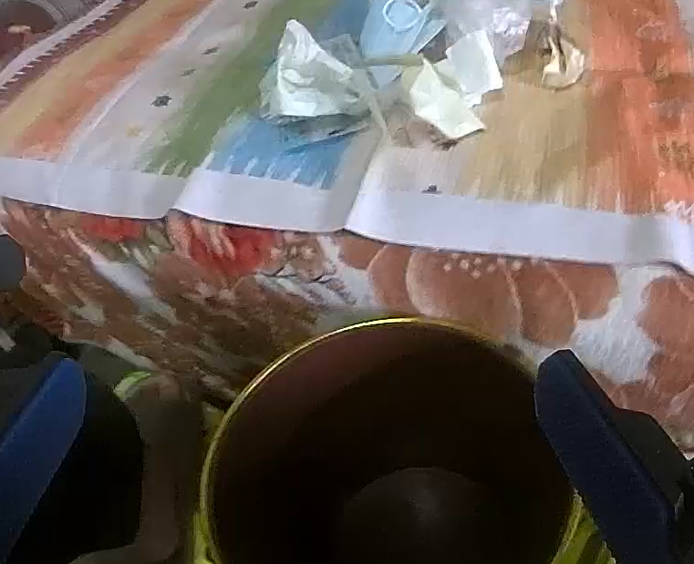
Estimate how far from the lens the spot at pixel 217,90 is.
22.3 inches
Distance from camera: which is greater, the spot at pixel 371,405 or the spot at pixel 223,514?
The spot at pixel 371,405
What distance is the spot at pixel 204,260 from the camera at?
18.7 inches
